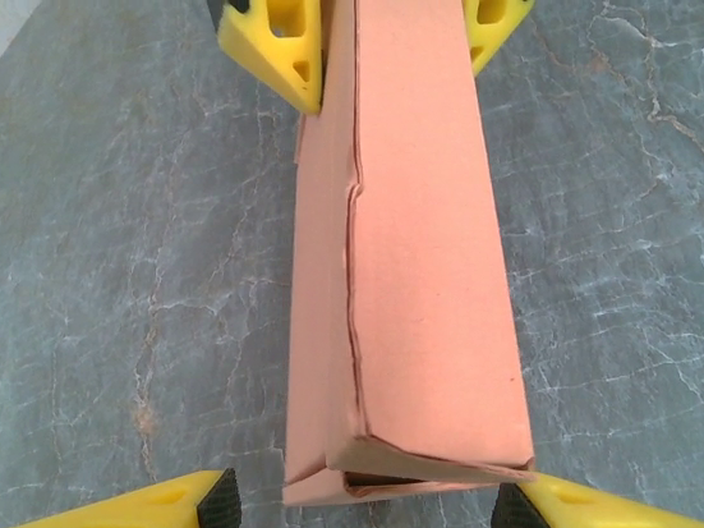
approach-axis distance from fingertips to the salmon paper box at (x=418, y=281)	1.5 centimeters.
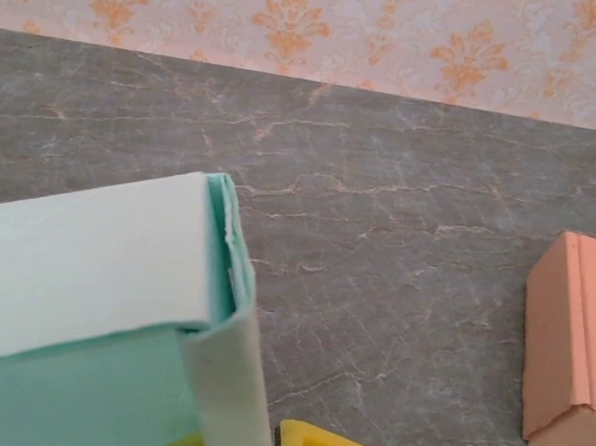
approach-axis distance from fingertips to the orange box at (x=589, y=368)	8.3 centimeters.
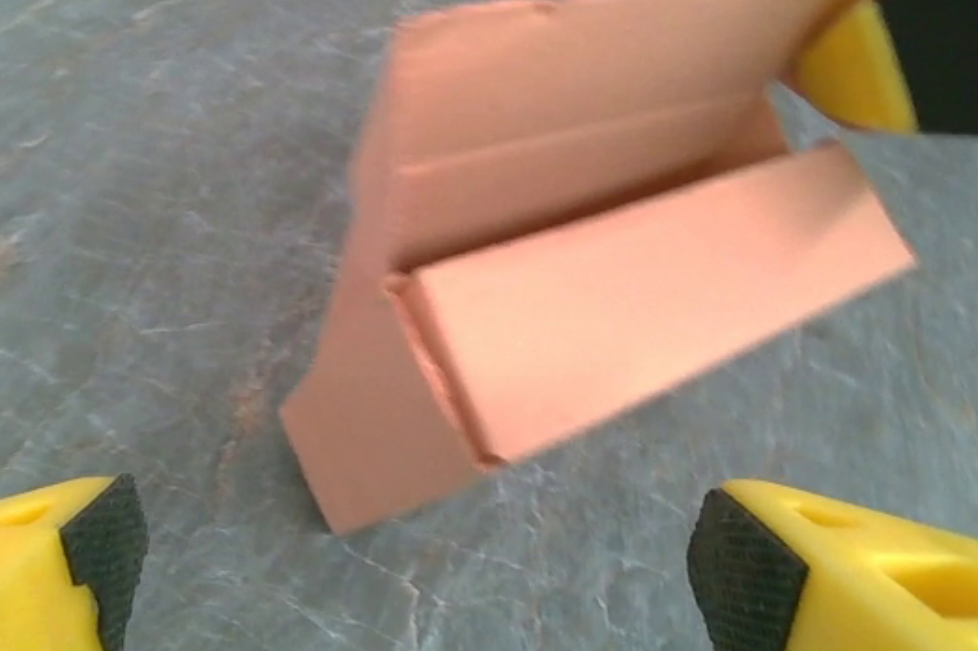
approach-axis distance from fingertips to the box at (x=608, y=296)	6.5 centimeters.
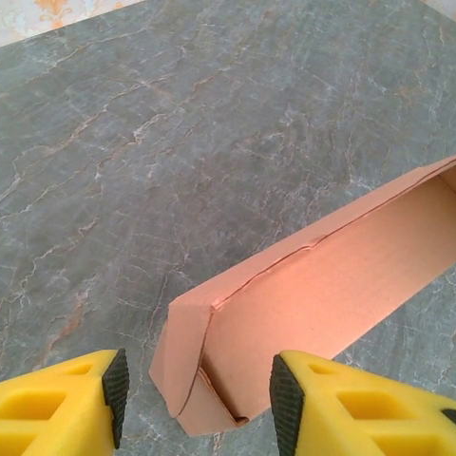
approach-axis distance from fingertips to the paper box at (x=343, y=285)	4.7 centimeters.
